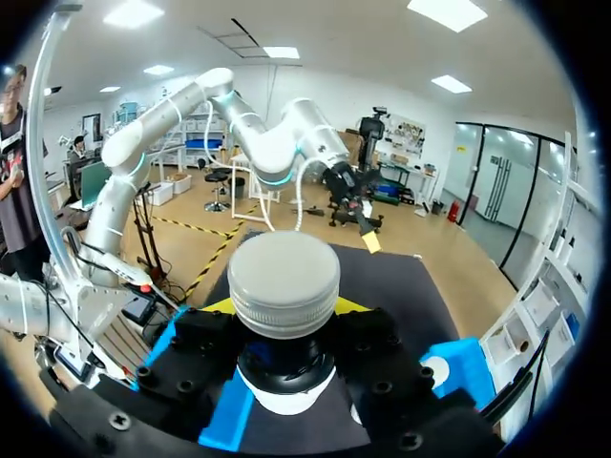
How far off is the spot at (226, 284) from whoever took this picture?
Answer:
47.7 cm.
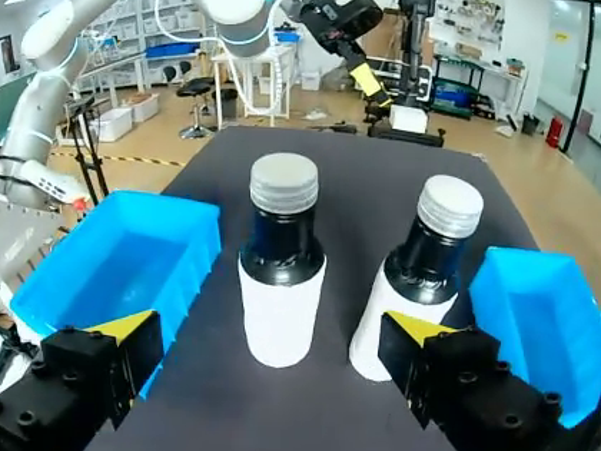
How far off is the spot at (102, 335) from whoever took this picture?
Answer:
7.0 cm.
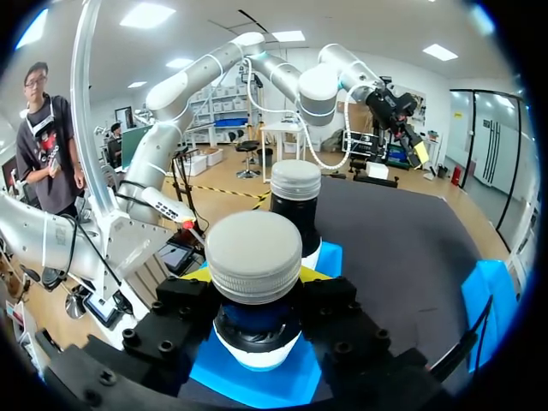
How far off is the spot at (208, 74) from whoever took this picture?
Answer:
44.7 cm.
